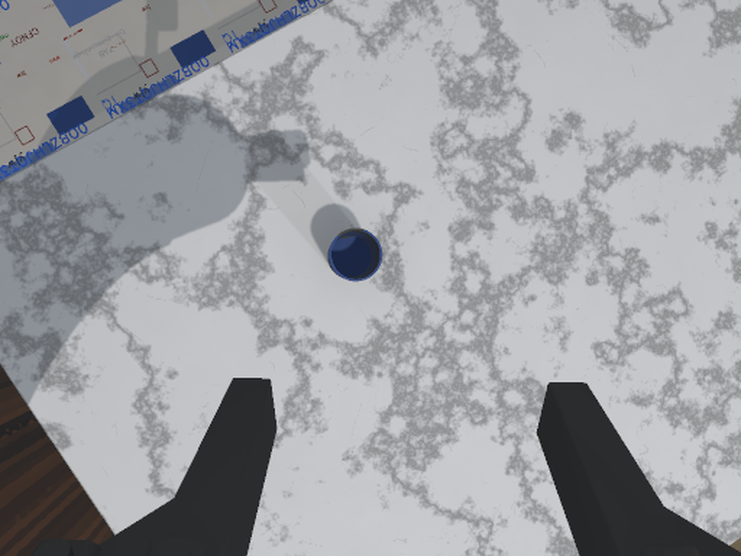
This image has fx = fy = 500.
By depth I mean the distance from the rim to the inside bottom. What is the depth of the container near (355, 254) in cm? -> 5
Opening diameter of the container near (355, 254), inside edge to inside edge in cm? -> 3
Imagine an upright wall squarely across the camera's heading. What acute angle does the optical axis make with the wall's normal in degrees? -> 84
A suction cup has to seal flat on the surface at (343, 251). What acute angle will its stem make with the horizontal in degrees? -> 90
